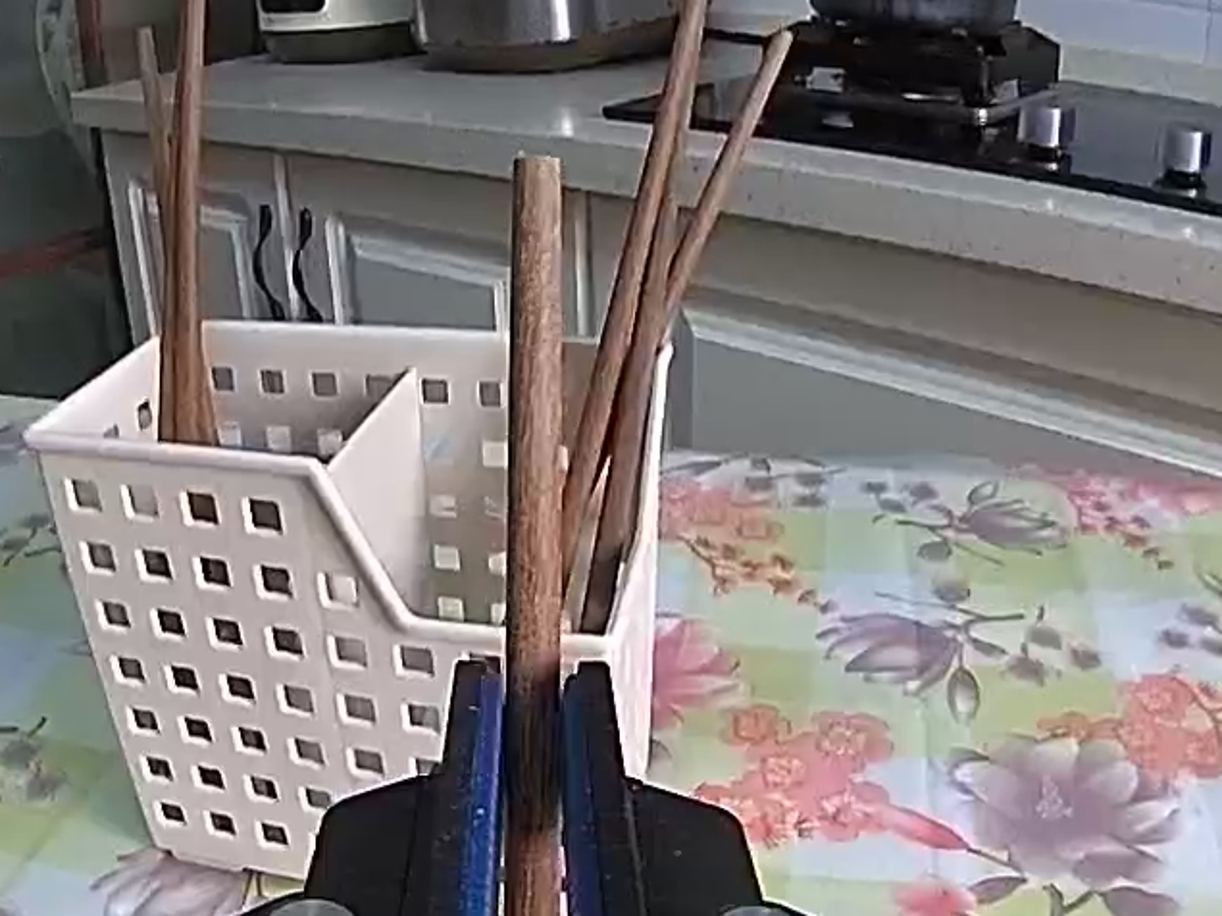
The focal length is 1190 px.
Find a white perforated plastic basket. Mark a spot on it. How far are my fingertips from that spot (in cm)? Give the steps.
Where the fingertips would meet: pixel (537, 742), depth ≈ 12.9 cm
White perforated plastic basket: pixel (289, 587), depth ≈ 27.8 cm
Forward = object depth - fingertip depth = 27.8 - 12.9 = 14.9 cm
Right of the fingertips ≈ -5.8 cm
Down from the fingertips ≈ 0.5 cm
Distance = √(forward² + right² + down²) = √(14.9² + (-5.8)² + 0.5²) = 16.0 cm
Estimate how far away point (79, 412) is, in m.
0.296
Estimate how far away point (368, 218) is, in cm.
109.3
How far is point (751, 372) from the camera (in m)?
0.863
